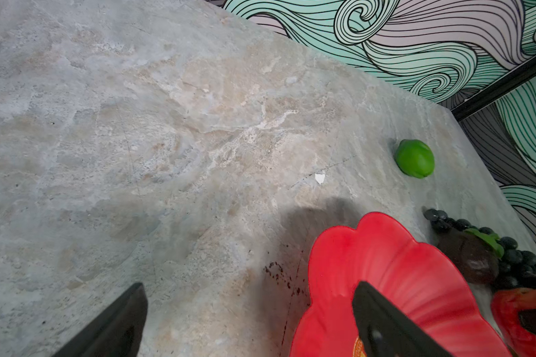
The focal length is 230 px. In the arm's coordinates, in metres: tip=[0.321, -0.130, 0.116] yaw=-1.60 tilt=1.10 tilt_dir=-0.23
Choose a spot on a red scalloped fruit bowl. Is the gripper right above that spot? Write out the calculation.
Red scalloped fruit bowl: pixel (375, 253)
Going straight down, the gripper lands at: (195, 308)
Error right in the image ≈ 0.189 m
Error up in the image ≈ 0.050 m
Image right, in the arm's axes = (cos(yaw), sin(yaw)) = (cos(-1.60), sin(-1.60)) = (-0.029, -1.000)
Image up, in the arm's axes = (-sin(yaw), cos(yaw)) = (1.000, -0.029)
Move = error right * image right + error up * image up = 0.189 * (-0.029, -1.000) + 0.050 * (1.000, -0.029) = (0.045, -0.190) m
Target = tip + move = (0.321, -0.130) + (0.045, -0.190) = (0.366, -0.320) m
Length of the move = sqrt(0.045^2 + (-0.190)^2) = 0.195 m
Lined up (within 0.02 m)? 0.195 >= 0.02, so no
